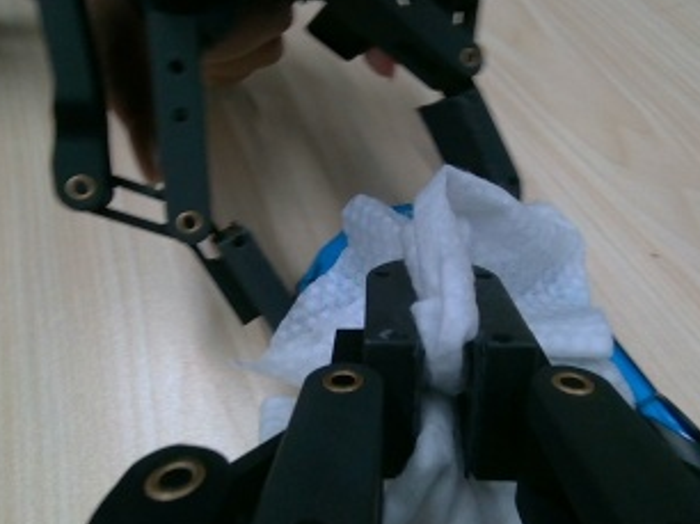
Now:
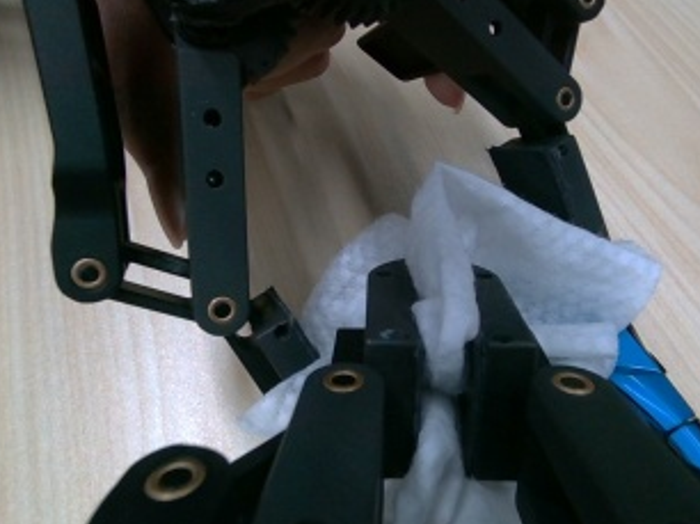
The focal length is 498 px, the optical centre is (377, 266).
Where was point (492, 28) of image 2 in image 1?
[404, 1]
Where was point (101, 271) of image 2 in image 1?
[91, 186]
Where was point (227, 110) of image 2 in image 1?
[188, 61]
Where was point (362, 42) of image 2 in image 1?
[311, 28]
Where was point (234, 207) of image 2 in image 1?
[196, 137]
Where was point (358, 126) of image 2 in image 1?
[317, 112]
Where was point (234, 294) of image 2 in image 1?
[198, 210]
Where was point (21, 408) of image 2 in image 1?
[22, 345]
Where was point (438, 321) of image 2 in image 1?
moved
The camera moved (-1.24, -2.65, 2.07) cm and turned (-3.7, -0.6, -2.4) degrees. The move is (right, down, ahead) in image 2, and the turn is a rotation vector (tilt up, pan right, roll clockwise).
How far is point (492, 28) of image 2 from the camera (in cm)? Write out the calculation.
Same point in image 1: (404, 1)
Lens distortion: small
Corrected for the turn = (404, 1) rotated by (3.7, 0.6, 2.4) degrees = (423, -40)
Parallax in x = 423 - 492 = -69 px
Pixels from centre = 423 - 377 = 46 px
Depth = (focal length × move right - pixels from centre × move ahead) / parallax = (498 × (-1.24) - 46 × 2.07) / (-69) = (-617.52 - 95.22) / (-69) = -712.74 / (-69) = 10.3 cm
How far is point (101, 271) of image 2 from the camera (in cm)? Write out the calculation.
Same point in image 1: (91, 186)
Lens distortion: small
Corrected for the turn = (91, 186) rotated by (3.7, 0.6, 2.4) degrees = (98, 141)
Parallax in y = 141 - 271 = -130 px
Pixels from centre = 141 - 266 = -125 px
Depth = (focal length × move down - pixels from centre × move ahead) / parallax = (498 × (-2.65) - (-125) × 2.07) / (-130) = (-1319.7 - (-258.75)) / (-130) = -1060.95 / (-130) = 8.2 cm
